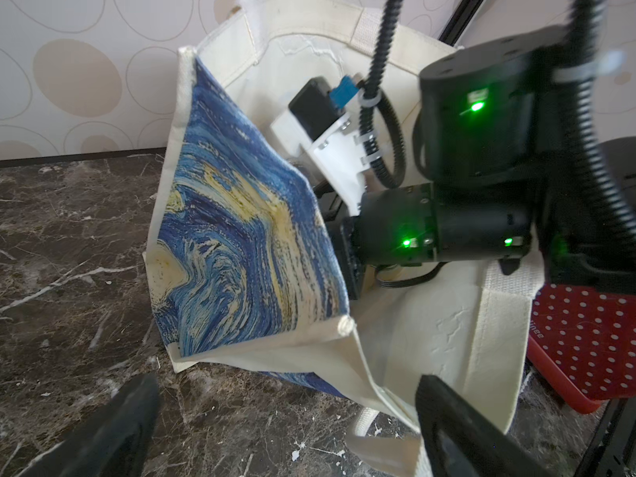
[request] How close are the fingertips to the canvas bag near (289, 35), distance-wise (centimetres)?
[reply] 28.5
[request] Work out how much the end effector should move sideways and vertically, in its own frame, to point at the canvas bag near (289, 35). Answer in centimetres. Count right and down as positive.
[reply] [0.2, -13.5]
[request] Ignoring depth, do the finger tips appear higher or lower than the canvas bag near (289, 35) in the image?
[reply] lower
